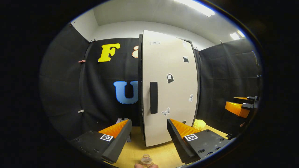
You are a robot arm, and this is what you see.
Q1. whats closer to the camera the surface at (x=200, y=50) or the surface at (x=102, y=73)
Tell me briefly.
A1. The closer one is the surface at (x=102, y=73).

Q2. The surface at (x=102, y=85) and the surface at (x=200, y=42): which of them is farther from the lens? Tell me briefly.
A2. The surface at (x=200, y=42) sits farther back.

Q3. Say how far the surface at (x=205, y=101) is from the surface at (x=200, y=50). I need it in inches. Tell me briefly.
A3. That's roughly 42.1 in.

